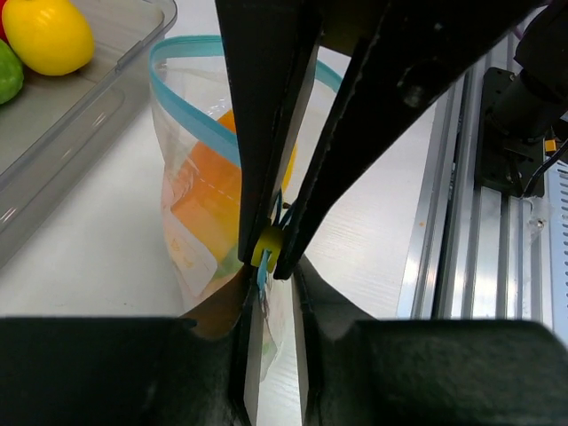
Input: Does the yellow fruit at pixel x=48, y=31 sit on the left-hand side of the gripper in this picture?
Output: Yes.
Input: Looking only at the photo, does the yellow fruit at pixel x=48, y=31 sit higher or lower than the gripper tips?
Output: Higher.
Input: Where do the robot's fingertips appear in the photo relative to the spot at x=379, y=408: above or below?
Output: Above.
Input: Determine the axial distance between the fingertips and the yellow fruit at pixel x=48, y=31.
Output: Roughly 28 centimeters.
